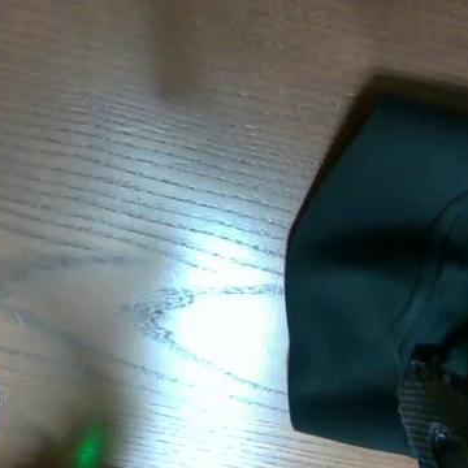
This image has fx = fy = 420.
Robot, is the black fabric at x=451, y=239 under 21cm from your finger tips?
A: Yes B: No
A
